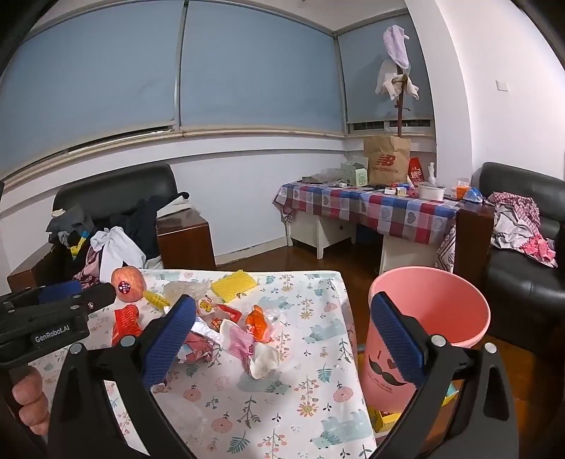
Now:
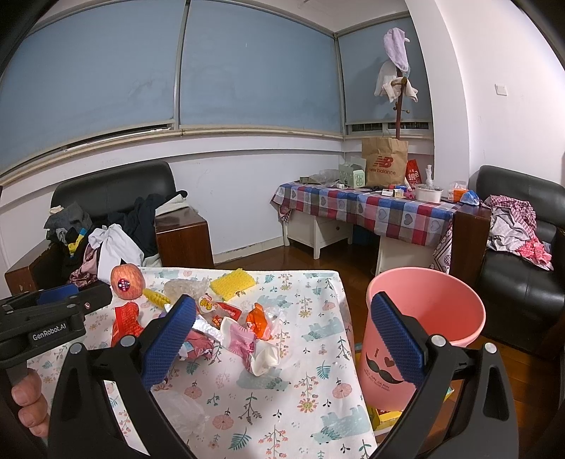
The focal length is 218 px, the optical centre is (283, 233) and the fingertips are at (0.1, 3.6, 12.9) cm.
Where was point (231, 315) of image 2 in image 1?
[230, 317]
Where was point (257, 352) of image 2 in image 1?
[256, 355]
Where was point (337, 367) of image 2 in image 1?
[338, 369]
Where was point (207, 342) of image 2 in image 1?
[206, 344]
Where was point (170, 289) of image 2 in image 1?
[169, 291]
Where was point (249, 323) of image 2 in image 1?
[249, 325]
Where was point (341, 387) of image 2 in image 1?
[342, 391]
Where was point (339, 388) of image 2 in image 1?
[340, 392]
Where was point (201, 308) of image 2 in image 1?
[201, 310]
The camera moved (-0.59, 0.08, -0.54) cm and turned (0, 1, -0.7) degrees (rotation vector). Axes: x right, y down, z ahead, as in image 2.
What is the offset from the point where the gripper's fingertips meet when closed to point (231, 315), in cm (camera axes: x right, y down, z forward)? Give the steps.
In image 1: (230, 317)
Lens distortion: small
Without the rotation = (230, 317) rotated by (0, -1, 0.7) degrees = (225, 317)
Disparity in x = 225 − 231 = -6 px, too small to triangulate
Depth ≈ 31.0 cm
Right of the camera ≈ -8.1 cm
Down from the camera ≈ 12.6 cm
From the fingertips = (right, down, depth) − fingertips = (-8.1, 12.6, 31.0) − (0.1, 3.6, 12.9) = (-8.2, 9.0, 18.1) cm
Would the fingertips close on that exact spot? no
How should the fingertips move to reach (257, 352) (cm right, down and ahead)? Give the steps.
In image 1: (256, 355)
Lens distortion: too large to triangulate
Depth ≈ 22.3 cm
Right of the camera ≈ -3.1 cm
Down from the camera ≈ 13.8 cm
From the fingertips = (right, down, depth) − fingertips = (-3.1, 13.8, 22.3) − (0.1, 3.6, 12.9) = (-3.2, 10.2, 9.4) cm
Would the fingertips close on that exact spot? no
